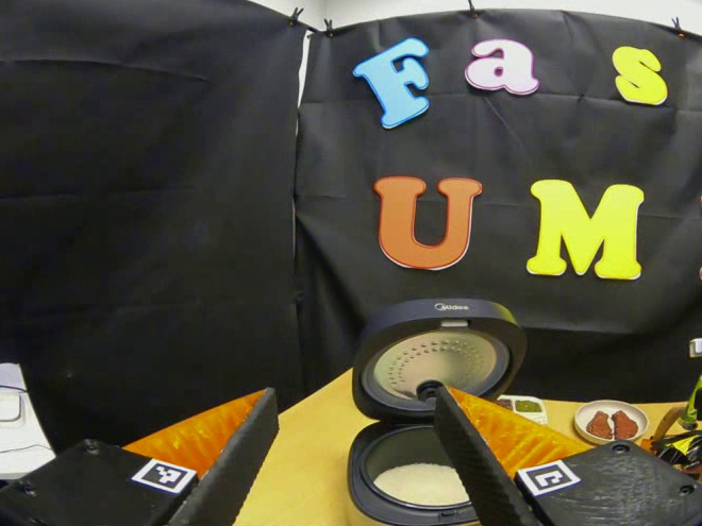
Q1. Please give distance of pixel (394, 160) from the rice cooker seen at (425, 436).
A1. about 32.5 in

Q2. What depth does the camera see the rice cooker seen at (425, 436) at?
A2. about 16.9 in

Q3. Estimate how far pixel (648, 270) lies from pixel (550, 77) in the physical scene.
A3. about 26.2 in

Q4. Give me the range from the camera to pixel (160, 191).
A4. about 29.6 in

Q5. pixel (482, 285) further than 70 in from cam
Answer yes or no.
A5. no

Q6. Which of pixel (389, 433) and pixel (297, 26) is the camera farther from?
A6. pixel (297, 26)

